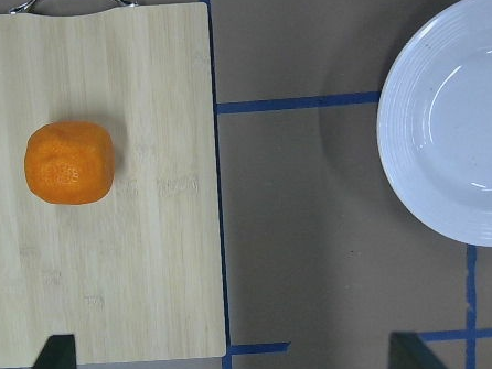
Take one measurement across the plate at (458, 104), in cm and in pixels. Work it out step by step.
Actual size ≈ 20.6 cm
Edge pixels: (457, 3), (457, 239)
Size in the image = 239 − 3 = 236 px
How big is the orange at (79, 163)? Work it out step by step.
Actual size ≈ 7.3 cm
Edge pixels: (24, 163), (114, 163)
Size in the image = 114 − 24 = 90 px
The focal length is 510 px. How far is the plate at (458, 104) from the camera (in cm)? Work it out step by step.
Distance from the camera = focal length × actual size / size in the image = 510 × 20.6 / 236 = 44.5 cm
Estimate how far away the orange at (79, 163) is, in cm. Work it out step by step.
Distance from the camera = focal length × actual size / size in the image = 510 × 7.3 / 90 = 41.4 cm
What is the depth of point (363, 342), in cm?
50.2
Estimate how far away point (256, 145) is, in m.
0.475
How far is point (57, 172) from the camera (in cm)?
40.9
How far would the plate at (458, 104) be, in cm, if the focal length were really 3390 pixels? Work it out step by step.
Distance from the camera = focal length × actual size / size in the image = 3390 × 20.6 / 236 = 295.9 cm
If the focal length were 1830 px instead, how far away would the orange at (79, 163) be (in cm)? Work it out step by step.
Distance from the camera = focal length × actual size / size in the image = 1830 × 7.3 / 90 = 148.4 cm
